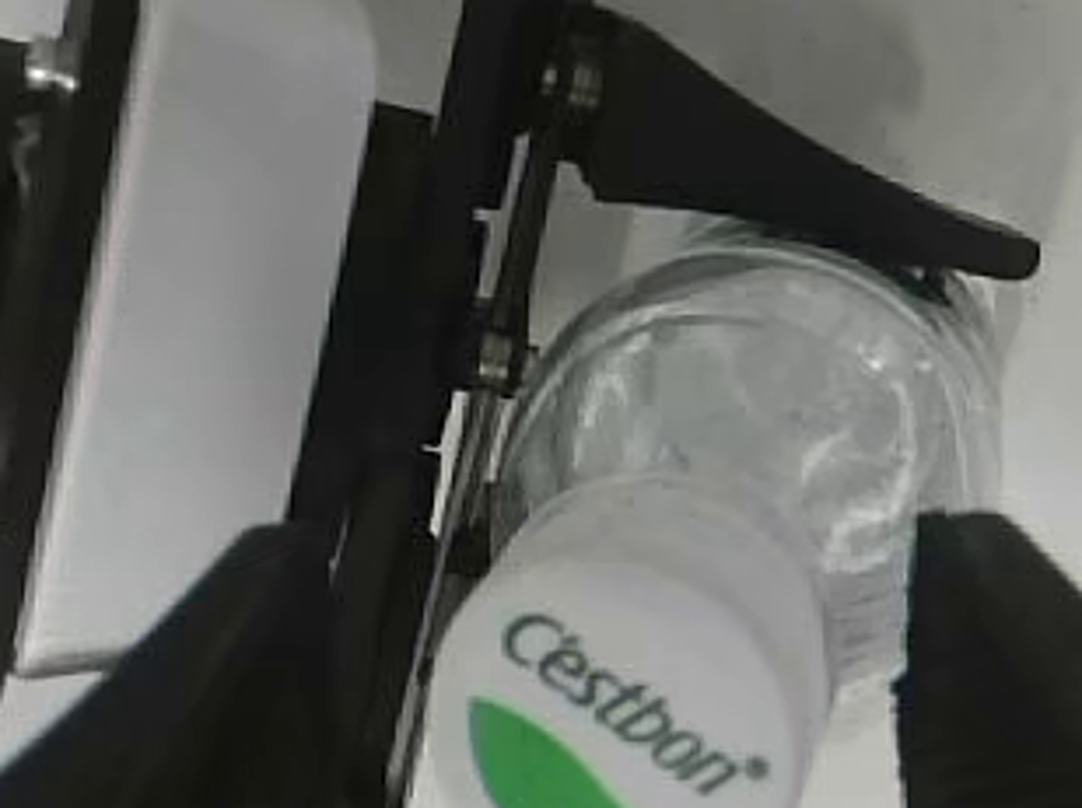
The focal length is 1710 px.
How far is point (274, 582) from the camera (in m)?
0.10
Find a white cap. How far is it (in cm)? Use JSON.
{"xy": [628, 683], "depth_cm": 13.1}
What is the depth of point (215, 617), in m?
0.10
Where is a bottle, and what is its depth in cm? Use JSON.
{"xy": [730, 438], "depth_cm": 19.7}
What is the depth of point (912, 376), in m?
0.20
